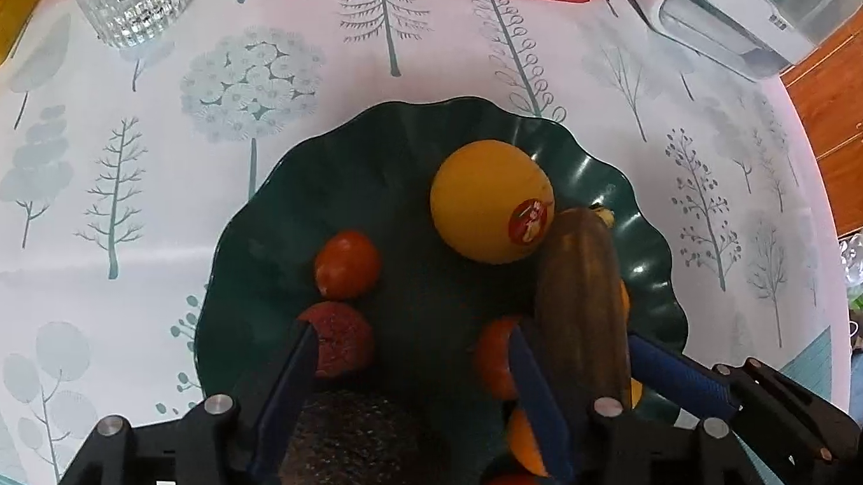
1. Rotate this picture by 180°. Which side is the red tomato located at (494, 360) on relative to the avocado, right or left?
left
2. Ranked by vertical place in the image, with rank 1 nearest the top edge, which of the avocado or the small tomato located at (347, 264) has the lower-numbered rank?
the small tomato
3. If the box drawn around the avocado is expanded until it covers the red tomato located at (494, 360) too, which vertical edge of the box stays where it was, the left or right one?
left
